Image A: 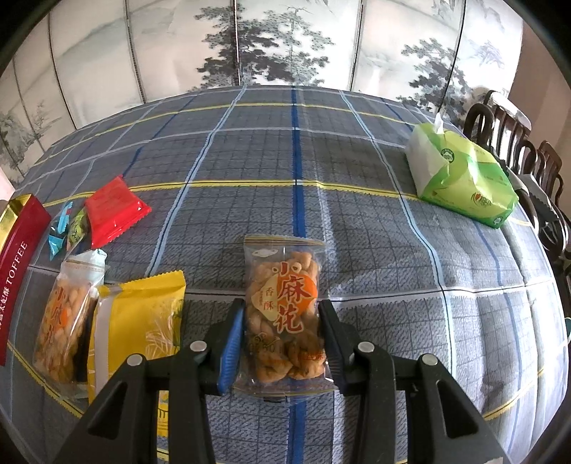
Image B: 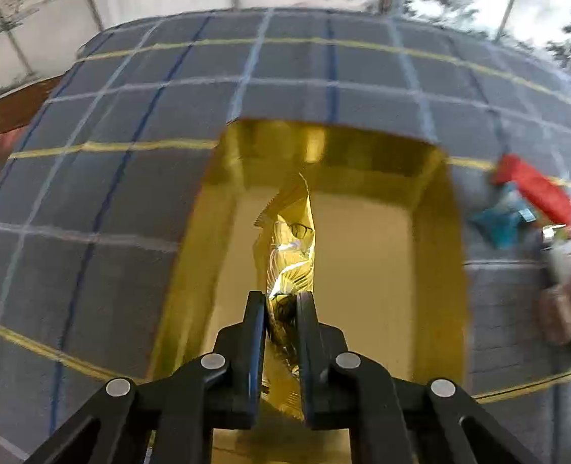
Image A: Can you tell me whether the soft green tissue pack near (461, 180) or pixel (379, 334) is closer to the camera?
Should be pixel (379, 334).
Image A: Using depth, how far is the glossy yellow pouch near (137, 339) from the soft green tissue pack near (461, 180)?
Close to 28.0 cm.
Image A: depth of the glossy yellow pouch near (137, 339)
Approximately 9.5 cm.
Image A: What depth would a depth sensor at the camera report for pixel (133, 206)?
Its depth is about 15.5 cm.
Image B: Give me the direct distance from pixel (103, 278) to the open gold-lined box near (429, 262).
Estimated: 26.3 cm.
